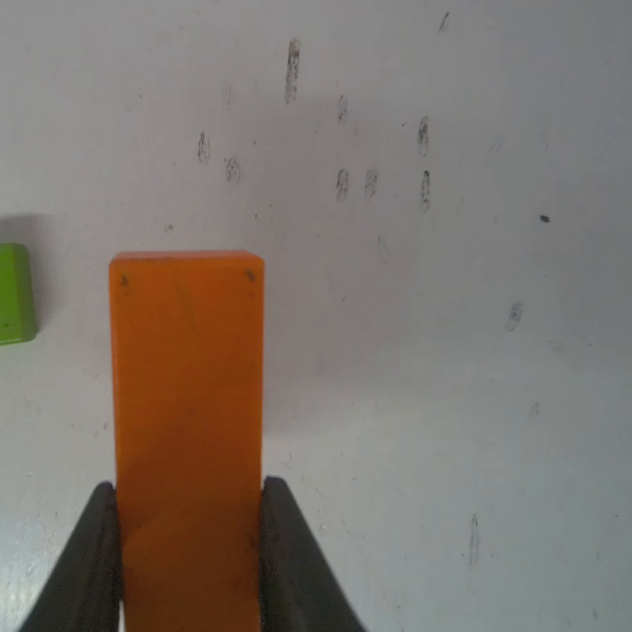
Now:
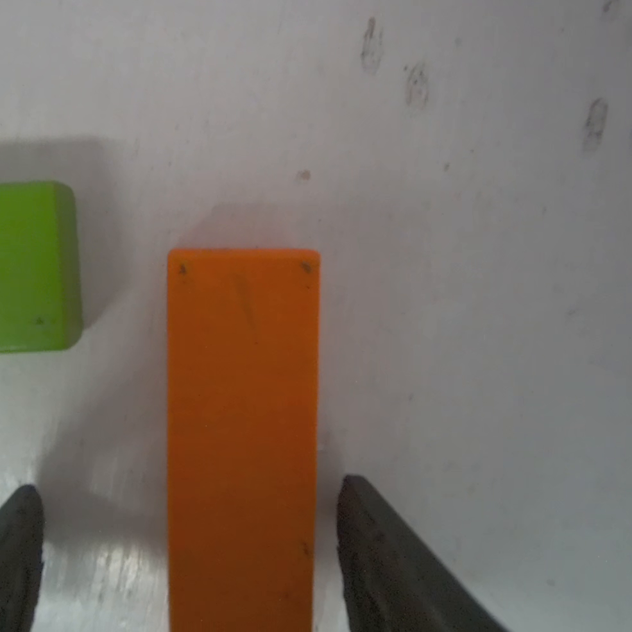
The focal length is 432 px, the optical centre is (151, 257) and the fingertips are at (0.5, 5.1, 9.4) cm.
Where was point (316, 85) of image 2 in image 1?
[172, 173]
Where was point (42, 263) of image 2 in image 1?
[7, 291]
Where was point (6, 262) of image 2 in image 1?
out of view
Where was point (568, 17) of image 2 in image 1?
[318, 124]
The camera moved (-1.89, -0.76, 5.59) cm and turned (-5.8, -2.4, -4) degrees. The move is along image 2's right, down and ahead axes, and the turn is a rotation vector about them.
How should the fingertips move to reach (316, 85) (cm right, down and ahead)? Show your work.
Same point in image 1: (172, 173)
Lens distortion: small
With the camera's turn undone = (172, 173) rotated by (5.8, 2.4, 4) degrees = (198, 129)
Parallax in x = 198 - 316 = -118 px
Pixels from centre = 198 - 151 = 47 px
Depth = (focal length × move right - pixels from centre × move ahead) / parallax = (432 × (-1.89) - 47 × 5.59) / (-118) = (-816.48 - 262.73) / (-118) = -1079.21 / (-118) = 9.1 cm
Right of the camera ≈ 3.5 cm
Down from the camera ≈ -3.4 cm
Offset = (right, down, depth) - fingertips = (3.5, -3.4, 9.1) - (0.5, 5.1, 9.4) = (3.0, -8.5, -0.3) cm
Would the fingertips close on that exact spot? no
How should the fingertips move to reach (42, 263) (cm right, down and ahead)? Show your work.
Same point in image 1: (7, 291)
Lens distortion: small, but non-square pixels can throw off triangulation
Estimated depth ≈ 7.8 cm
Right of the camera = (x - centre x) × depth / focal length = (42 - 151) × 7.8 / 432 = -2.0 cm
Down from the camera = (y - centre y) × depth / focal length = (263 - 257) × 7.8 / 432 = 0.1 cm
Offset = (right, down, depth) - fingertips = (-2.0, 0.1, 7.8) - (0.5, 5.1, 9.4) = (-2.5, -5.0, -1.6) cm
Would the fingertips close on that exact spot? no
